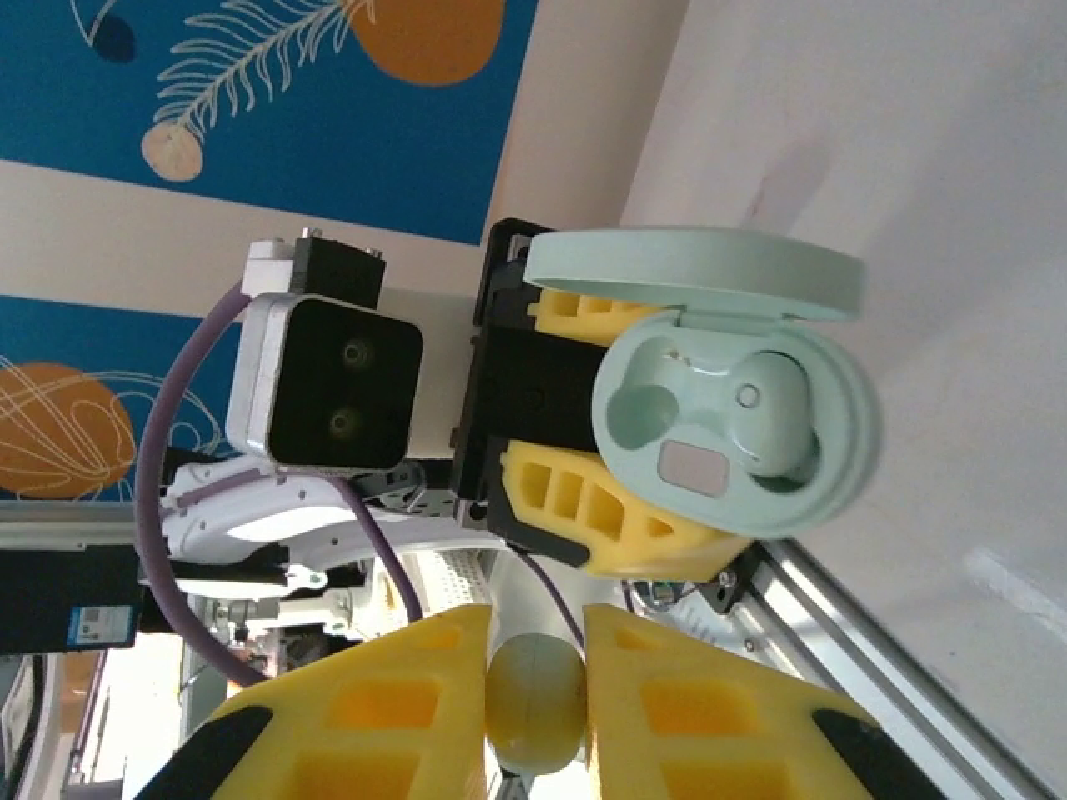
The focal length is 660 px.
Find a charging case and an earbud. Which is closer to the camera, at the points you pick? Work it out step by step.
Charging case: pixel (657, 409), depth ≈ 13.5 cm
Earbud: pixel (769, 417), depth ≈ 10.9 cm
Depths: 10.9 < 13.5
Answer: earbud
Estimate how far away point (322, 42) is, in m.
0.589
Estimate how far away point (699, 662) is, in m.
0.072
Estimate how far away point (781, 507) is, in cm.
11.1
